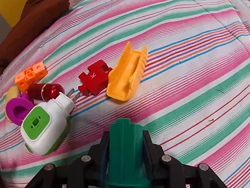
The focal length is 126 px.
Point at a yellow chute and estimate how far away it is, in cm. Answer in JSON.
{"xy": [126, 74], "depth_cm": 14.6}
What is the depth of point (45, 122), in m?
0.112
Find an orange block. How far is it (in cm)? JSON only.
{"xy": [30, 75], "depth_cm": 15.9}
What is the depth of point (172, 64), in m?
0.141
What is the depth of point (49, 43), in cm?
20.5
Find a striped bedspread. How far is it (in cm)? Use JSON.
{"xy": [197, 73], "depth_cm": 13.0}
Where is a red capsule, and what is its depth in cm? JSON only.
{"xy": [45, 91], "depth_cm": 14.4}
